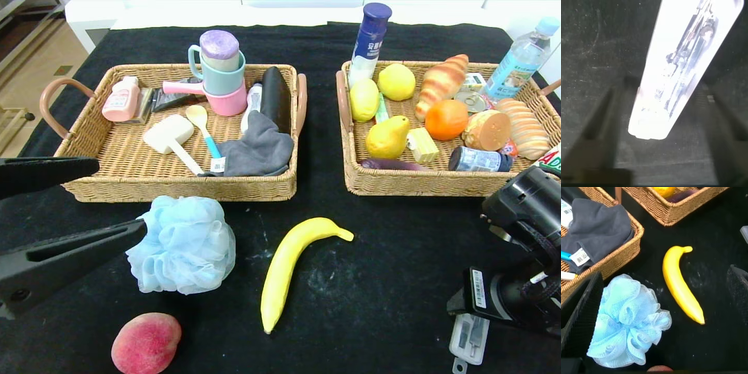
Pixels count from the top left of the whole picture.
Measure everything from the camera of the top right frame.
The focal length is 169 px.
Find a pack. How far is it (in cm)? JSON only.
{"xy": [684, 57], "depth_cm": 9.5}
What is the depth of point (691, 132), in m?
0.16
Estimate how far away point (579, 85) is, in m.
0.13
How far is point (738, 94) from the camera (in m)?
0.12
